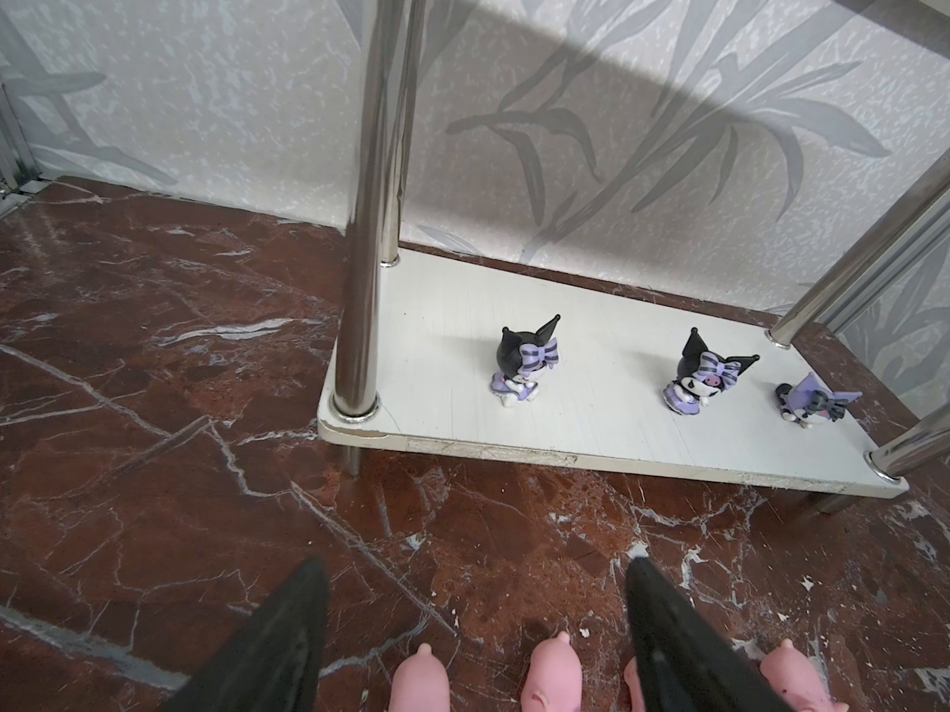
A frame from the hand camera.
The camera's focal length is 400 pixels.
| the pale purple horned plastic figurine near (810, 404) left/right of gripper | right |
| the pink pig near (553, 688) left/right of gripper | right |
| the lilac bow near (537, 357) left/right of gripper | right |
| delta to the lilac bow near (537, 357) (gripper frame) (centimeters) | right 3.8, down 2.8 and forward 16.5 |
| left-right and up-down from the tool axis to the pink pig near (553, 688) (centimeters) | right 3.9 and down 15.7 |
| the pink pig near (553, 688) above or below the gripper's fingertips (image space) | below |
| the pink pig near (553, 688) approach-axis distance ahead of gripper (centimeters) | 5.4 |
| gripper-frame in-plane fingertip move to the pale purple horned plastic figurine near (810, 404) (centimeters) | right 28.6 and down 10.2 |
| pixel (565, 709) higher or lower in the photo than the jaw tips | lower |
